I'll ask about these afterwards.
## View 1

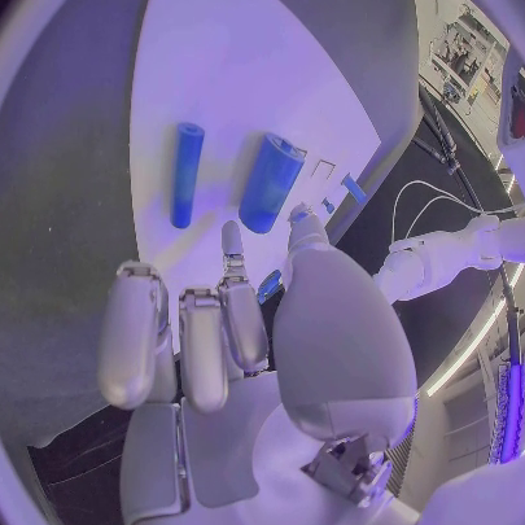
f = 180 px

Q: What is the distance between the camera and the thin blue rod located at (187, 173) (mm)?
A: The distance from the camera to the thin blue rod located at (187, 173) comes out to 79 millimeters.
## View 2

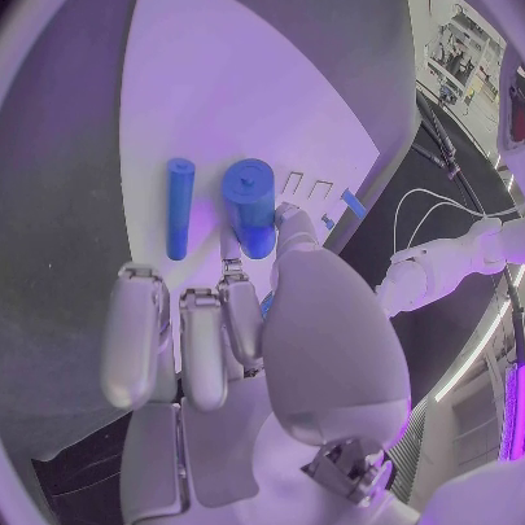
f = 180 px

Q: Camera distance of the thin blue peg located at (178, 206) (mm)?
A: Along the camera's viewing axis, the thin blue peg located at (178, 206) is 80 millimeters out.
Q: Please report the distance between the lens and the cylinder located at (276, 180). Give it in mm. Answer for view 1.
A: The scene depth at the cylinder located at (276, 180) is 112 millimeters.
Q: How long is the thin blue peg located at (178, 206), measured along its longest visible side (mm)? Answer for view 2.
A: A ruler laid along the thin blue peg located at (178, 206) would read about 49 millimeters.
